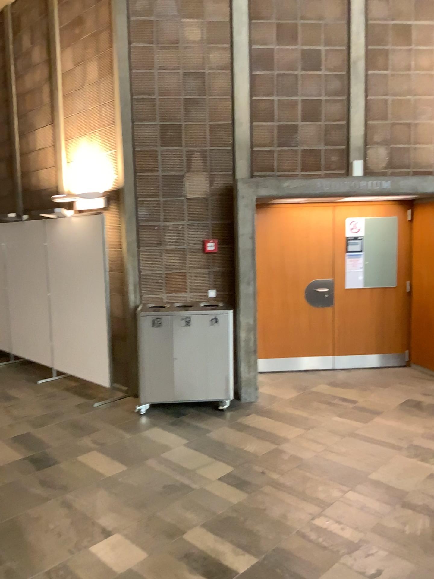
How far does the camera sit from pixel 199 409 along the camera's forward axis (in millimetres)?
4656

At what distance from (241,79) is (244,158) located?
2.68ft

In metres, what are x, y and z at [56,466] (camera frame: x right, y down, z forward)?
(-1.18, 1.35, 3.54)

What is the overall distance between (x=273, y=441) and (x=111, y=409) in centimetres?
168

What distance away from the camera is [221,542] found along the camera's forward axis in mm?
2619

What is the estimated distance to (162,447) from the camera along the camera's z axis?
3.81 metres

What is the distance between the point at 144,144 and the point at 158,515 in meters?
3.50

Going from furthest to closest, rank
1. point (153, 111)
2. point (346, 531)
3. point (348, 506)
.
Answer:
point (153, 111) → point (348, 506) → point (346, 531)

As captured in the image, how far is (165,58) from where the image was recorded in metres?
4.86

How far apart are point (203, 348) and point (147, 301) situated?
0.83 m

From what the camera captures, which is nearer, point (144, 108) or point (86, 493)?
point (86, 493)

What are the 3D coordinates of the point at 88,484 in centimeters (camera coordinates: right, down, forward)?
(-88, 137, 328)

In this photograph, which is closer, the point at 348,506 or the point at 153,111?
the point at 348,506

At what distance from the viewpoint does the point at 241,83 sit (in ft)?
16.0

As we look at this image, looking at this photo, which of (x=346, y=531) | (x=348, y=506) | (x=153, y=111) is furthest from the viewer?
(x=153, y=111)

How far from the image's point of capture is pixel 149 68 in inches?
191

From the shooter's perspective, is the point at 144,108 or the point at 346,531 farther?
the point at 144,108

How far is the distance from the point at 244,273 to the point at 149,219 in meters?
1.15

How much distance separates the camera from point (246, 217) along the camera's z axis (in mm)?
4734

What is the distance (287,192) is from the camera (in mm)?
4855

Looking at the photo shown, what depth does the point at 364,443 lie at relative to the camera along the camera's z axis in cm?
382

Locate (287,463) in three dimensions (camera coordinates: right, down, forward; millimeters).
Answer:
(520, 1320, 3508)

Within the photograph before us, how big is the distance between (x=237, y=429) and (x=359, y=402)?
136 centimetres
